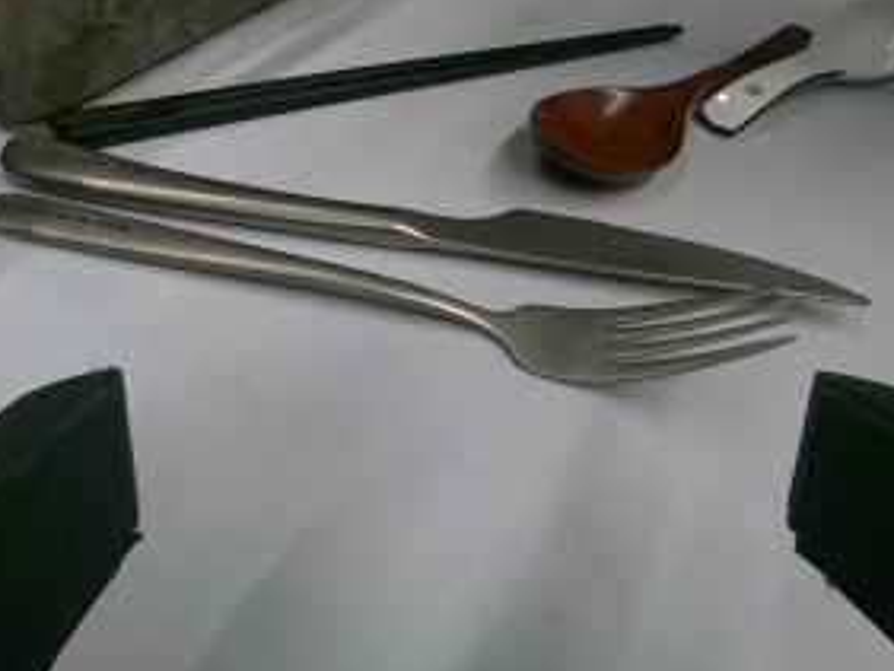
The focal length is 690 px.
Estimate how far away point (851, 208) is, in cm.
22.3
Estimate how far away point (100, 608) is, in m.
0.12
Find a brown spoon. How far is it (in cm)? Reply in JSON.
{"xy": [609, 131], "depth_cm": 21.1}
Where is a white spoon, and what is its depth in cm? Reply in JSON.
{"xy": [886, 33], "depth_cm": 27.1}
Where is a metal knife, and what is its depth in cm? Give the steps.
Location: (529, 236)
Edge pixels: (0, 158), (840, 287)
Apparent size = sqrt((840 - 0)^2 + (287 - 158)^2) = 850 px
Physical size ≈ 22.5 cm
Depth = focal length * physical size / apparent size = 690 * 22.5 / 850 = 18.3 cm
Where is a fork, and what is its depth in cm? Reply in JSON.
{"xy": [618, 345], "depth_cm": 16.8}
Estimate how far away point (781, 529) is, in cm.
14.6
